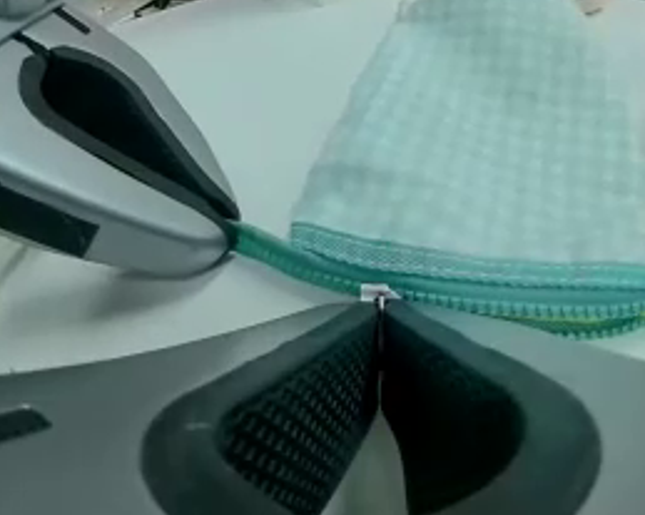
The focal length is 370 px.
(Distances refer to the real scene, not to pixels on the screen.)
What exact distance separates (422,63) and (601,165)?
96mm

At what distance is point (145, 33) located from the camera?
1.173 ft

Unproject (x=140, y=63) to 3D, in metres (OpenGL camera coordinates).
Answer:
(-0.079, 0.075, -0.138)

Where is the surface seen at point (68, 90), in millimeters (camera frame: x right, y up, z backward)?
(-95, 53, -119)

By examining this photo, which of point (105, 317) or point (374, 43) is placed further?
point (374, 43)

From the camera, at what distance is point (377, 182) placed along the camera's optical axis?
0.131m

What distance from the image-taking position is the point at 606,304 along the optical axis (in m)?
0.098

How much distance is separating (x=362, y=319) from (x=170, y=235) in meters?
0.062

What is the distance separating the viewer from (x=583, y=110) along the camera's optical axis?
128mm

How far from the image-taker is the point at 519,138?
13.3 centimetres

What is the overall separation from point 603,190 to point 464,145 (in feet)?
0.183

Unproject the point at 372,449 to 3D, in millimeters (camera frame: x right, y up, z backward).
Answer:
(14, -62, -124)

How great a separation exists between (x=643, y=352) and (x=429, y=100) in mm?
126

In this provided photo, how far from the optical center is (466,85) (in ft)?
0.489

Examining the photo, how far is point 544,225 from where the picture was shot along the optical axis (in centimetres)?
11.2

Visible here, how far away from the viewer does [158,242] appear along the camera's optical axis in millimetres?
117

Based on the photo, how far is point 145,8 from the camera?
9.745 ft

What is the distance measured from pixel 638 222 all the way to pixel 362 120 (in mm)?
113

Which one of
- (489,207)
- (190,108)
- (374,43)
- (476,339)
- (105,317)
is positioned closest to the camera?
(476,339)

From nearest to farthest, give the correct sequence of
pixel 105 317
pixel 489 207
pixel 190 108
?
pixel 489 207 < pixel 105 317 < pixel 190 108

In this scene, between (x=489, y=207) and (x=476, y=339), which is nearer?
(x=476, y=339)

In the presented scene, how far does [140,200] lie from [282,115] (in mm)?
123
